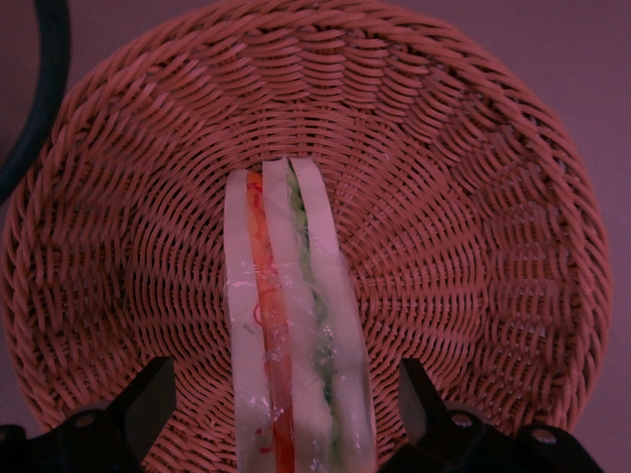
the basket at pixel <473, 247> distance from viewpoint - 22 centimetres.
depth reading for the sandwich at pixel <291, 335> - 14 centimetres.
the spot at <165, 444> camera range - 23 centimetres.
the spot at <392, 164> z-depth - 21 centimetres.
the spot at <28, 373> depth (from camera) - 19 centimetres.
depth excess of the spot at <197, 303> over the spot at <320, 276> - 7 centimetres.
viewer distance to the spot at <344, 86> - 19 centimetres.
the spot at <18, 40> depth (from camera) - 22 centimetres.
